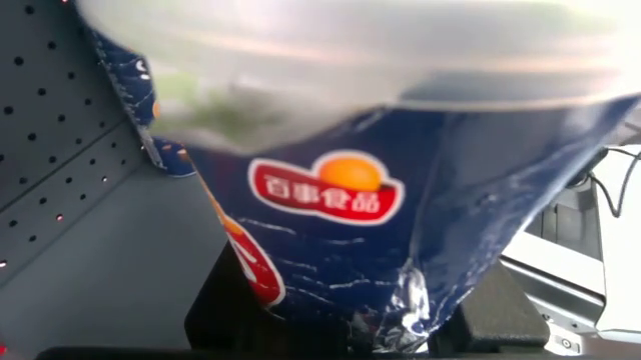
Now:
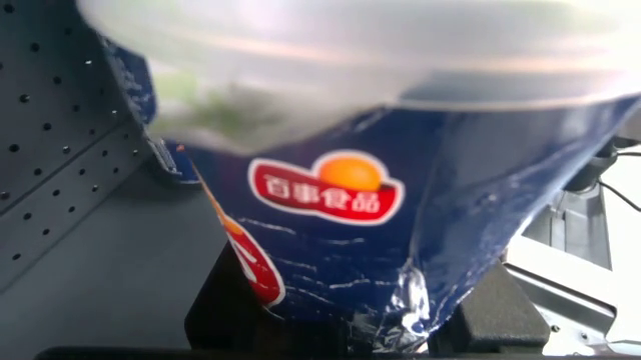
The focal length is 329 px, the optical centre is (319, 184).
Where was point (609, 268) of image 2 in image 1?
[600, 259]
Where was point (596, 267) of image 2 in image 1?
[588, 258]
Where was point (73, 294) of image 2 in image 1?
[82, 273]
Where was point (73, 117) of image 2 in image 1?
[84, 110]
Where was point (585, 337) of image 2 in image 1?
[575, 326]
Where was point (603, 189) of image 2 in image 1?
[596, 184]
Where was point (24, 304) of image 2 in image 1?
[37, 281]
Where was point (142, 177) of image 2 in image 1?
[147, 169]
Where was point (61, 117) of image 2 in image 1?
[73, 110]
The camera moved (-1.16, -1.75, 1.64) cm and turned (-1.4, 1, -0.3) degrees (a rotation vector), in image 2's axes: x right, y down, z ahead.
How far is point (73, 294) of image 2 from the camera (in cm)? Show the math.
In image 1: (82, 273)
Lens distortion: small
Without the rotation = (82, 273) rotated by (1.4, -1, 0.3) degrees = (74, 264)
Shift in y = 264 − 294 = -30 px
Pixels from centre = 264 − 184 = 80 px
Depth = (focal length × move down − pixels from centre × move ahead) / shift = (329 × (-1.75) − 80 × 1.64) / (-30) = (-575.75 − 131.2) / (-30) = -706.95 / (-30) = 23.6 cm
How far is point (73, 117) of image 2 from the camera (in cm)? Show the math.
In image 1: (84, 110)
Lens distortion: small
Without the rotation = (84, 110) rotated by (1.4, -1, 0.3) degrees = (74, 99)
Shift in y = 99 − 117 = -18 px
Pixels from centre = 99 − 184 = -85 px
Depth = (focal length × move down − pixels from centre × move ahead) / shift = (329 × (-1.75) − (-85) × 1.64) / (-18) = (-575.75 − (-139.4)) / (-18) = -436.35 / (-18) = 24.2 cm
